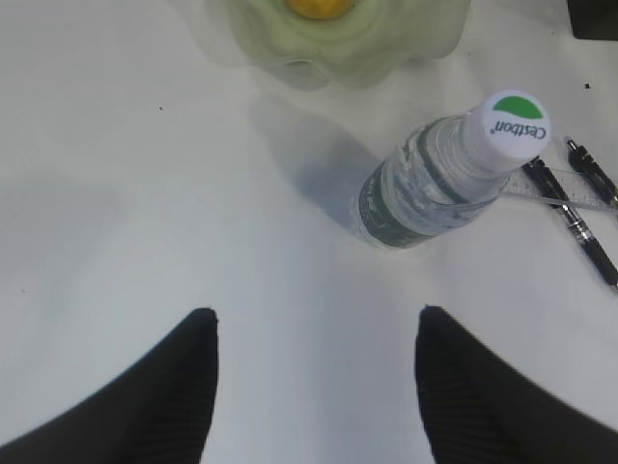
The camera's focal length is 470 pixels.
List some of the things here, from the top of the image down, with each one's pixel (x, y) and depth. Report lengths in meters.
pale green bowl: [360, 47]; 0.388 m
black pen: [580, 159]; 0.395 m
clear plastic water bottle: [449, 169]; 0.227 m
black pen: [536, 170]; 0.388 m
clear plastic ruler: [580, 195]; 0.391 m

